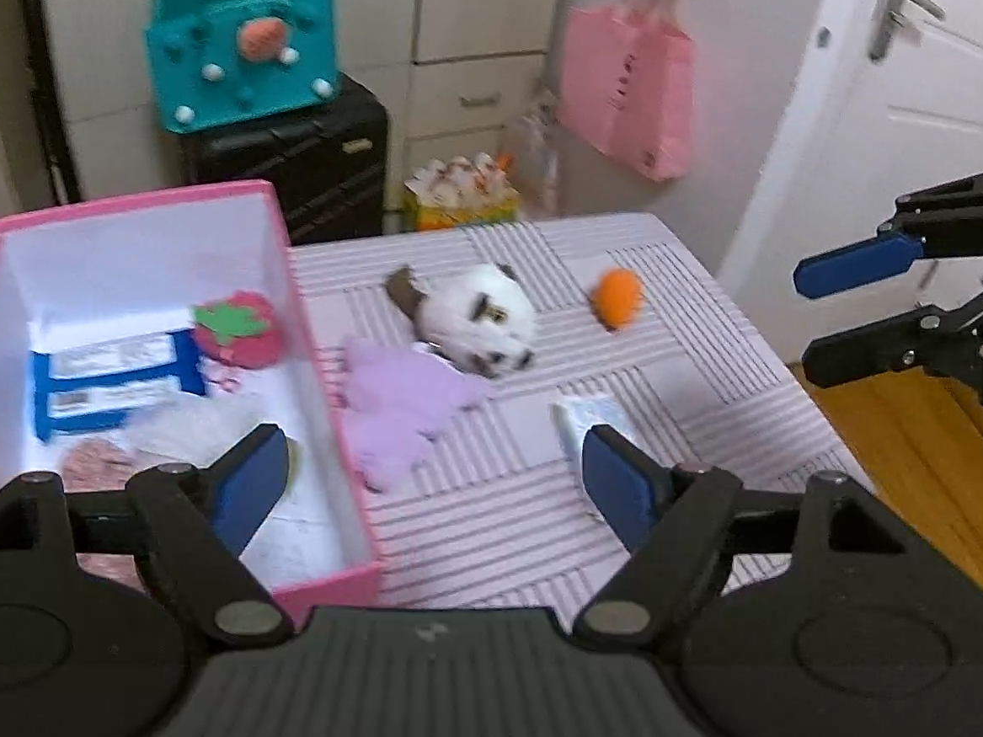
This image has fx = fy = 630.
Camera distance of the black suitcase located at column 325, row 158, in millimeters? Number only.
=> 1021
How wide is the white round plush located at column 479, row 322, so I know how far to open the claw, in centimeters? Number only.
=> 8.4
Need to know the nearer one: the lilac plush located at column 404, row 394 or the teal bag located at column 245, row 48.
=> lilac plush
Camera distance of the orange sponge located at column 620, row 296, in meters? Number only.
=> 0.490
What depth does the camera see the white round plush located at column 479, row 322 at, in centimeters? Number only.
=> 40.7
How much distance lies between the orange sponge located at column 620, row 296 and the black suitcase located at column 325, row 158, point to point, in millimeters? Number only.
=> 661
